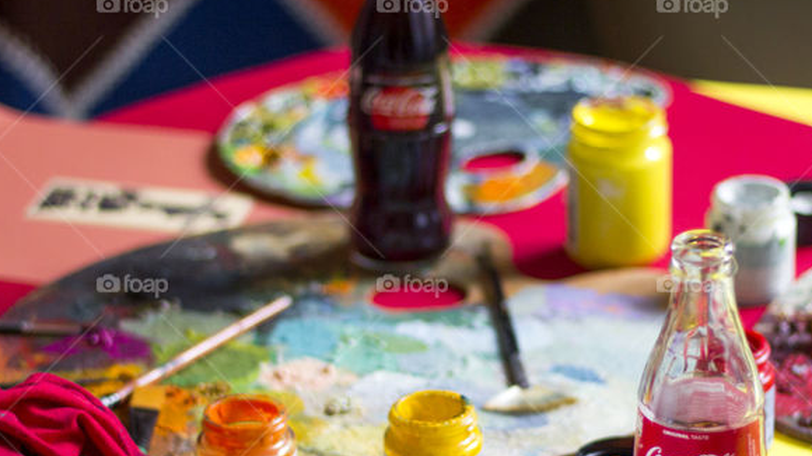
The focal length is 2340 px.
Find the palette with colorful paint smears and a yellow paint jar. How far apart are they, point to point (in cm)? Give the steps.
Palette with colorful paint smears: at (352, 342), depth ≈ 122.7 cm
Yellow paint jar: at (619, 182), depth ≈ 130.2 cm
Difference across the image ≈ 17.2 cm
Depth difference = 130.2 − 122.7 = 7.5 cm
Straight-line distance = √(difference across the image² + depth difference²) = √(17.2² + 7.5²) = 18.8 cm
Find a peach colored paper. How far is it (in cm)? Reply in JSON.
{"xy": [2, 190], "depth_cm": 143.0}
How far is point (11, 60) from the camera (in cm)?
189.0
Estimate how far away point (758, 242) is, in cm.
125.0
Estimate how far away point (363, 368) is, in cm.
119.8
